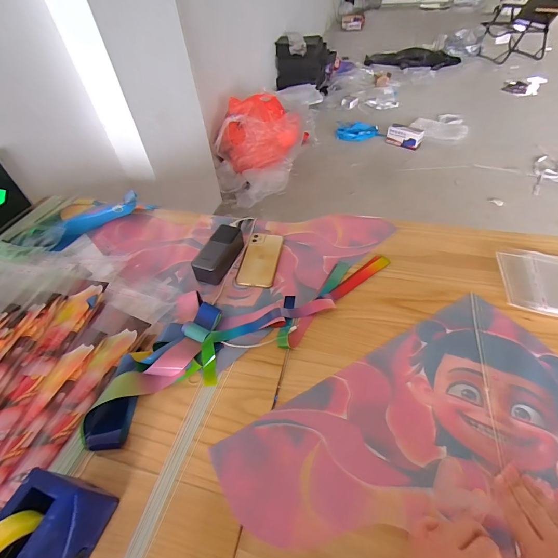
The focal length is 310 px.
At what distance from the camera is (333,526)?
36.9 centimetres

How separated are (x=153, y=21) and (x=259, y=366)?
1.152 meters

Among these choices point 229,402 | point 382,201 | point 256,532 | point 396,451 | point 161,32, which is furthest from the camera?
point 382,201

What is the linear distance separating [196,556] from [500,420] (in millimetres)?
420

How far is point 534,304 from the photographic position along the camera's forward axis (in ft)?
1.769

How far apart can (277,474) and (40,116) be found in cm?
106.5

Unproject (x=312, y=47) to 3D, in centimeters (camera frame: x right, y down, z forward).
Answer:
(25.4, -175.9, 237.9)

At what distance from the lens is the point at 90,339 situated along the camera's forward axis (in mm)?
514

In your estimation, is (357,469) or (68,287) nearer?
(357,469)

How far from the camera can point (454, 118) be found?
2.136m

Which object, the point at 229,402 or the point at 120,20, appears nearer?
the point at 229,402

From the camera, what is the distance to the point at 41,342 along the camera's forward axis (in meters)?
0.494

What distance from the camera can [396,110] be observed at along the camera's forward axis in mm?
2272

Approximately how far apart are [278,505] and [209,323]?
300 millimetres

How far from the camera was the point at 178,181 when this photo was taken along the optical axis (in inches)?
51.92

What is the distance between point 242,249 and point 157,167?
27.51 inches

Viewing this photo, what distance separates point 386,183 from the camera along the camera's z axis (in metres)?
1.724

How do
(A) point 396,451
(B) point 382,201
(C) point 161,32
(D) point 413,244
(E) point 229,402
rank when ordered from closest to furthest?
1. (A) point 396,451
2. (E) point 229,402
3. (D) point 413,244
4. (C) point 161,32
5. (B) point 382,201

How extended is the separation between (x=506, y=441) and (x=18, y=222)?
40.83 inches

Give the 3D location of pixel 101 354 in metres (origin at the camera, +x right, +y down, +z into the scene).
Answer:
(-0.286, 0.121, 0.506)

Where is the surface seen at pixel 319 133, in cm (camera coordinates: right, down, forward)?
(27.1, -97.0, 208.9)

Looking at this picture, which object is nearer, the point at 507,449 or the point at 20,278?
the point at 507,449

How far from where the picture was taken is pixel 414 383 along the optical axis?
0.474 meters
